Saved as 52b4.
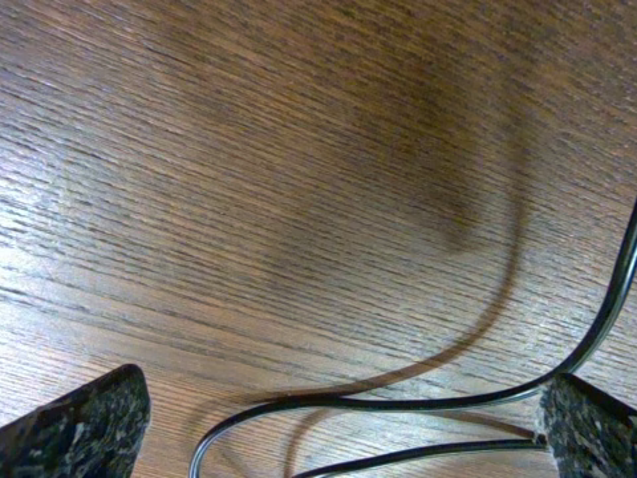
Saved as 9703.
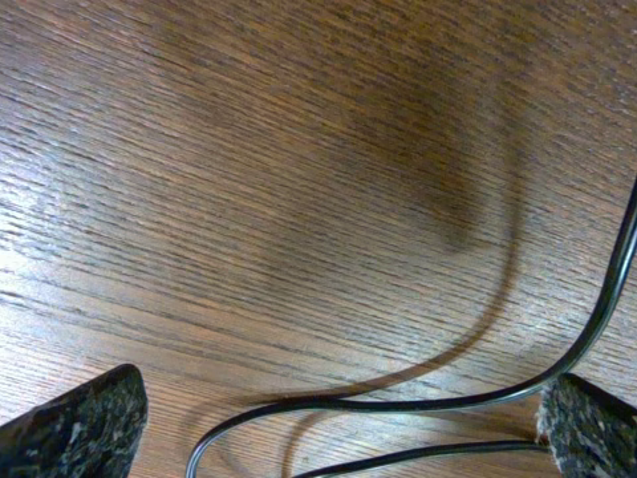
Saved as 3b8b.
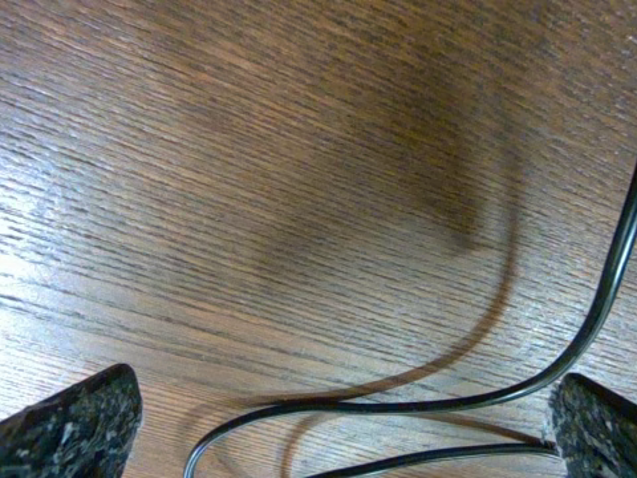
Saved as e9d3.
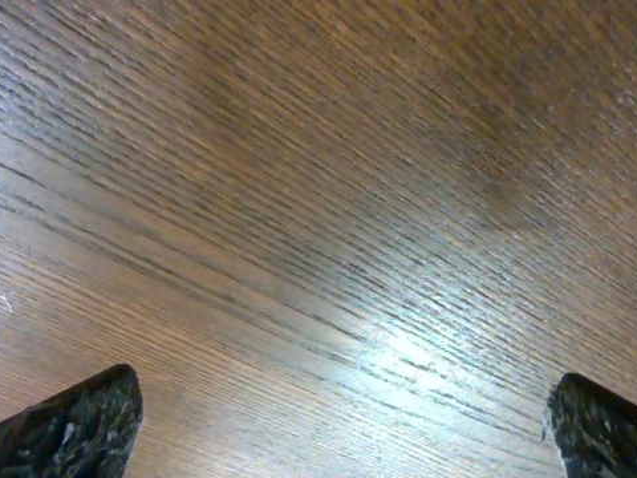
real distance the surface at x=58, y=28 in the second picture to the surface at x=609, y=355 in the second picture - 16.4 cm
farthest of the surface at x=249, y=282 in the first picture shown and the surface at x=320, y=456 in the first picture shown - the surface at x=320, y=456 in the first picture shown
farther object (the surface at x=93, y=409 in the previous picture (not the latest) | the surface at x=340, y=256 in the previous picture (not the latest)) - the surface at x=340, y=256 in the previous picture (not the latest)
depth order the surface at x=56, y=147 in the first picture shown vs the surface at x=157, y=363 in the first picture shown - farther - the surface at x=157, y=363 in the first picture shown
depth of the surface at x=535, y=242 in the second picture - 10.7 cm
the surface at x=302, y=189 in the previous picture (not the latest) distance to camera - 10.5 cm
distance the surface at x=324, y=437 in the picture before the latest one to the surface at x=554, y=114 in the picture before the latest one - 12.2 cm
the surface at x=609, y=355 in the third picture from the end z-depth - 12.2 cm
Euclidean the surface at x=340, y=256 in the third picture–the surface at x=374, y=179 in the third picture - 2.3 cm
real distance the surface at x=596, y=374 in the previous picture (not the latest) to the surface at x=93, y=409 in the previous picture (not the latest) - 13.6 cm
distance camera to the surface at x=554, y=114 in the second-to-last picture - 9.2 cm
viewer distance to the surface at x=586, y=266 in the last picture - 10.9 cm
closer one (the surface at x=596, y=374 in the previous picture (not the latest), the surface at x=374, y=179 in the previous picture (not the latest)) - the surface at x=374, y=179 in the previous picture (not the latest)
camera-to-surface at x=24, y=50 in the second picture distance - 9.5 cm
